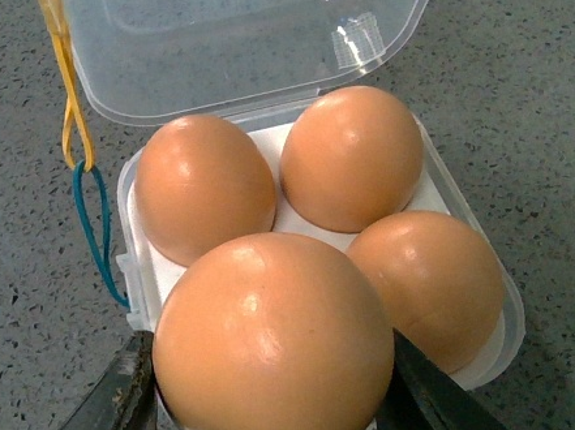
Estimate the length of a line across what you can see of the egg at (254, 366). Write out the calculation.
True span: about 4.0 cm
Endpoints: (178, 424), (366, 282)
Span in the image = sqrt((366 - 178)^2 + (424 - 282)^2) = 236 px
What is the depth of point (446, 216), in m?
0.128
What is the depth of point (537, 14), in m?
0.242
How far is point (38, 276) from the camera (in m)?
0.188
